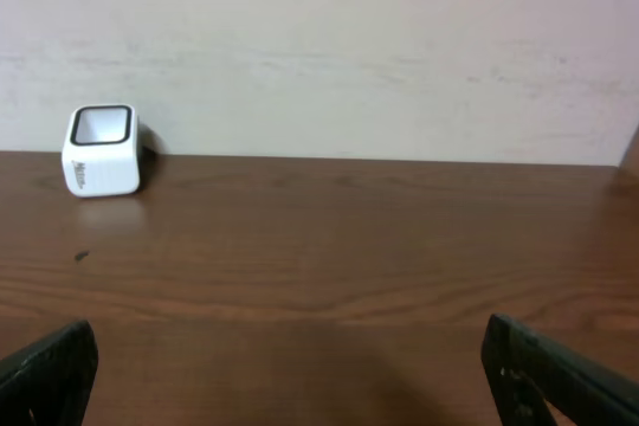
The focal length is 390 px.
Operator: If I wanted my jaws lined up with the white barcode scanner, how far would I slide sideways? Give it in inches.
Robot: left by 8.9 inches
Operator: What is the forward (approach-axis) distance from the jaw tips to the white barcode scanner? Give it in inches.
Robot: 15.2 inches
